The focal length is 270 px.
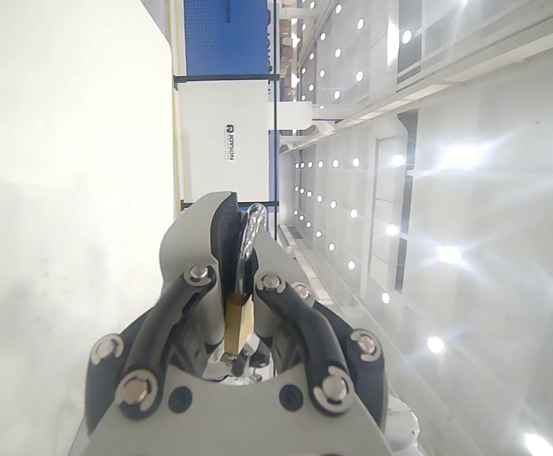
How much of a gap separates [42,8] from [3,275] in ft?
0.802

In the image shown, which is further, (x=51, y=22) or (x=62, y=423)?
(x=62, y=423)

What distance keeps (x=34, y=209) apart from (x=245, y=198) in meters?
2.988

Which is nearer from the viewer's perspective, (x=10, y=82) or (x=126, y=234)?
(x=10, y=82)

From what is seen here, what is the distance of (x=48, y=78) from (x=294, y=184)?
8.376m

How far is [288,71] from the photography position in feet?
24.608

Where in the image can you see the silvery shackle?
[252,228]

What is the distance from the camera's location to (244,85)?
2.841m

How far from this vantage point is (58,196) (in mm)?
245

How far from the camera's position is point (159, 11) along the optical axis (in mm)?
2267

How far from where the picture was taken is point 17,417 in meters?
0.191

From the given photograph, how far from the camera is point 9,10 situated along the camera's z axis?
0.164 m

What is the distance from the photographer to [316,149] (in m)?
8.176

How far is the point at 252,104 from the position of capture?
289.4 cm

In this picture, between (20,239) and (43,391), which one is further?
(43,391)

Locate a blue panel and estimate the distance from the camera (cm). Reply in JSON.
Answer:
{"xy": [226, 3], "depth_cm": 260.0}

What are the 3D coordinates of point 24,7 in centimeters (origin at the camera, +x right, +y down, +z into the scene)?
(-21.4, -18.9, 17.8)

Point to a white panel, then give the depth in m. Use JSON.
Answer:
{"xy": [229, 140], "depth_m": 3.000}

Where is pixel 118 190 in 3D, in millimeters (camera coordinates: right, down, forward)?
(-243, -58, 380)

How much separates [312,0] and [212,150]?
21.408 ft
